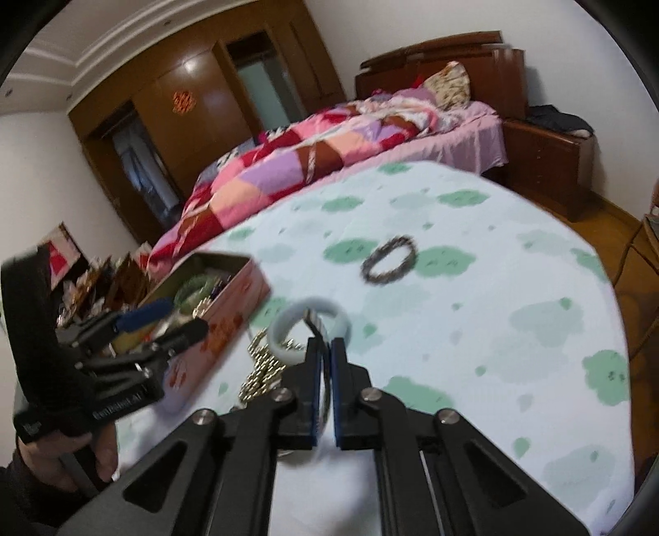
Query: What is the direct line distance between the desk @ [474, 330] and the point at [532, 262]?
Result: Approx. 9.6 cm.
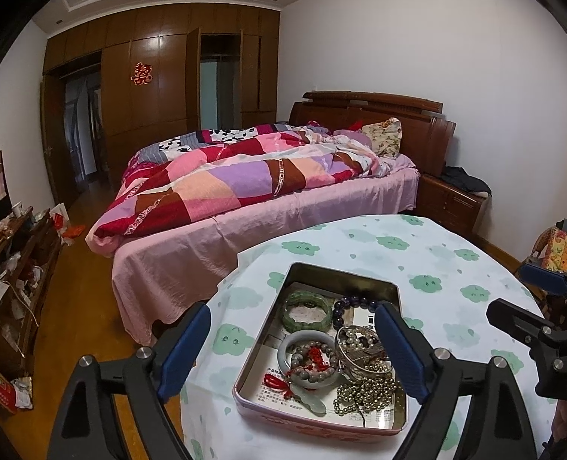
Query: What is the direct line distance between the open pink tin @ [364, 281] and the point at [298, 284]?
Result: Approx. 9.3 cm.
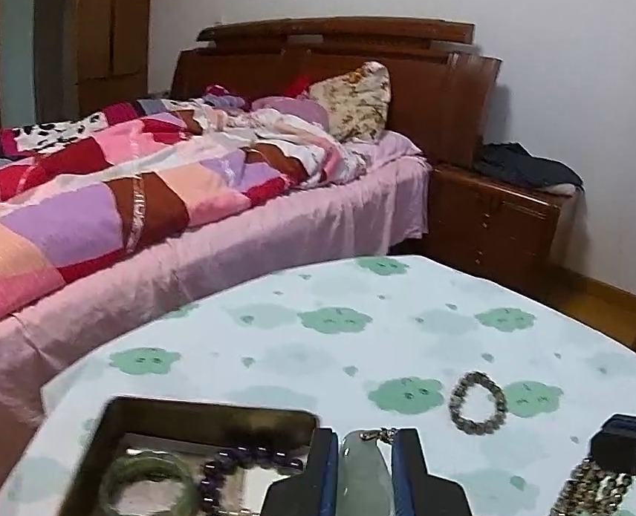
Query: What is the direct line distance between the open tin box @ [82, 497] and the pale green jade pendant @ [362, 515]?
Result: Approx. 20.9 cm.
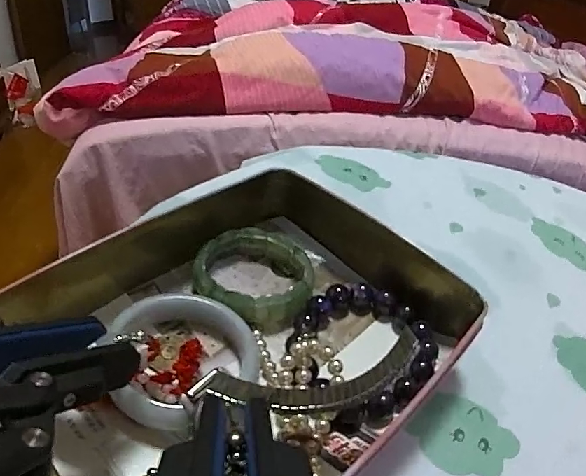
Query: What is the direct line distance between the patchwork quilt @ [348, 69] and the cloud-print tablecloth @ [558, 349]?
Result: Approx. 74.1 cm.
